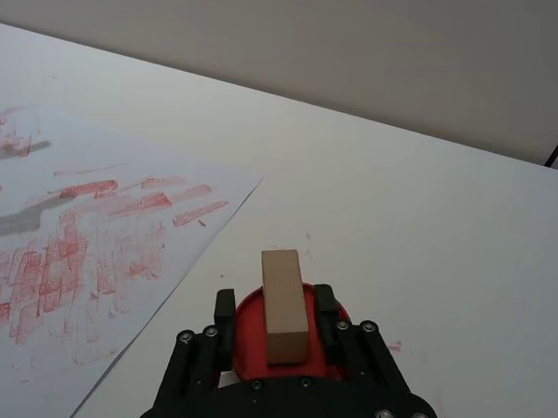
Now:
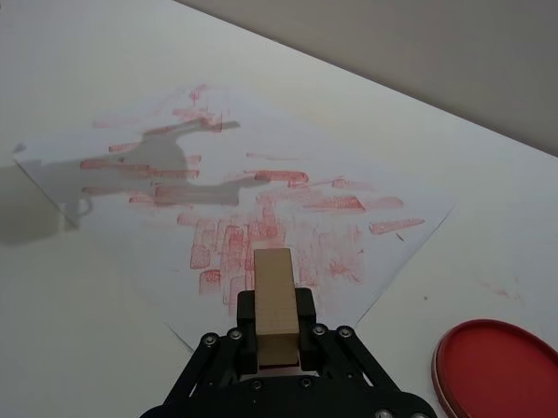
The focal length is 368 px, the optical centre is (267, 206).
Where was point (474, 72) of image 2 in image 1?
[278, 49]
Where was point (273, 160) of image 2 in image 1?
[82, 174]
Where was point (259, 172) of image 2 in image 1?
[66, 189]
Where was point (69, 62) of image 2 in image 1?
out of view
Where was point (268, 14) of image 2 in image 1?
[85, 20]
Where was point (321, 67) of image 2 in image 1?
[145, 67]
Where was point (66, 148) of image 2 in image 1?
out of view
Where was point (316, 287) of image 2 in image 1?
[114, 294]
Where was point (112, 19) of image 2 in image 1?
out of view
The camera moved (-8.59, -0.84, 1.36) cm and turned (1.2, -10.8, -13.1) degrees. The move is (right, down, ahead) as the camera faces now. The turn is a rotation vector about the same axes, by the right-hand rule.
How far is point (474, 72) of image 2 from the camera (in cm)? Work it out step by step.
In image 1: (278, 49)
Lens distortion: small
Corrected for the turn = (278, 49) rotated by (-1.2, 10.8, 13.1) degrees = (383, 68)
Parallax in x = 383 − 474 = -91 px
Pixels from centre = 383 − 267 = 116 px
Depth = (focal length × move right − pixels from centre × move ahead) ÷ parallax = (368 × (-8.59) − 116 × 1.36) ÷ (-91) = (-3161.12 − 157.76) ÷ (-91) = -3318.88 ÷ (-91) = 36.5 cm
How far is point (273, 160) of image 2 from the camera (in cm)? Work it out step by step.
In image 1: (82, 174)
Lens distortion: small
Corrected for the turn = (82, 174) rotated by (-1.2, 10.8, 13.1) degrees = (172, 153)
Parallax in x = 172 − 273 = -101 px
Pixels from centre = 172 − 267 = -95 px
Depth = (focal length × move right − pixels from centre × move ahead) ÷ parallax = (368 × (-8.59) − (-95) × 1.36) ÷ (-101) = (-3161.12 − (-129.2)) ÷ (-101) = -3031.92 ÷ (-101) = 30.0 cm
